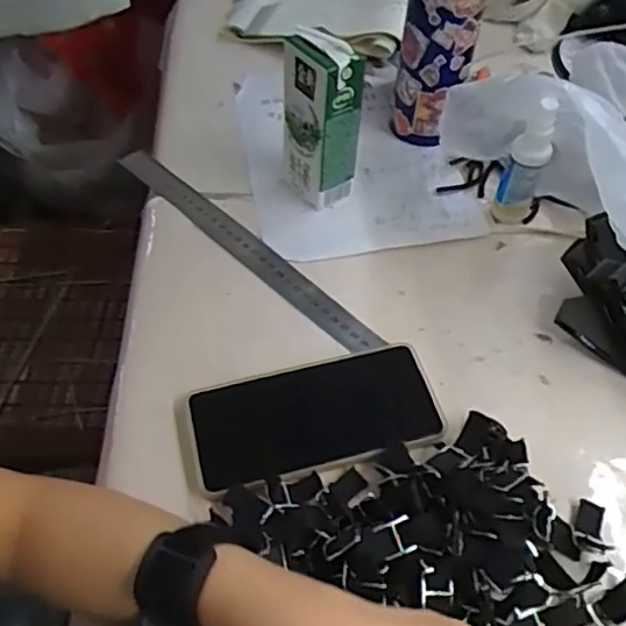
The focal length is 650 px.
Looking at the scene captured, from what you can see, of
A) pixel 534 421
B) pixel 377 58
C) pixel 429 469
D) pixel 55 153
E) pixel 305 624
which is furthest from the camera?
pixel 55 153

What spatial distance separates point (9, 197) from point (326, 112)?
2.472 feet

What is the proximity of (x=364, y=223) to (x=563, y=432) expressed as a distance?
0.742 ft

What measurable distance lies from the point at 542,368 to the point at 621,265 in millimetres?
90

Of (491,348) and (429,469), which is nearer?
(429,469)

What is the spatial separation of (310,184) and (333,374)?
17.3 centimetres

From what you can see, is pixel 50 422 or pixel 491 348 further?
pixel 50 422

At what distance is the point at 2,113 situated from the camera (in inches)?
39.91

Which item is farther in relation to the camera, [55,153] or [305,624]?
[55,153]

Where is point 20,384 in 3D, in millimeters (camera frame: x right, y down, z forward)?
(-320, 78, 717)

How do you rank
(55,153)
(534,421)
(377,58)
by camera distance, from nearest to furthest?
(534,421)
(377,58)
(55,153)

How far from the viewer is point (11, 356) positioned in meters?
0.73

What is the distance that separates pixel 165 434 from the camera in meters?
0.43

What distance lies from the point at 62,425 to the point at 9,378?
0.09 meters

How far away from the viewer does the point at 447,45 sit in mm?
534

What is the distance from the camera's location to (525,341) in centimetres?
49.1

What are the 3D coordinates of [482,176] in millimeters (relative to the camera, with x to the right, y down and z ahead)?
(153, -123, 588)

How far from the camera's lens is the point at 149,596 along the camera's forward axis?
32.3cm

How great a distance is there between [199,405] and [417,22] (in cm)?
35.6

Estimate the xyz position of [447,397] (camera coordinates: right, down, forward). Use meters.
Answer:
(0.095, 0.059, 0.462)

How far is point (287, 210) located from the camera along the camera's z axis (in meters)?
0.56

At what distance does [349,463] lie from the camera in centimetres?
41.9

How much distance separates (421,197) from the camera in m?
0.57
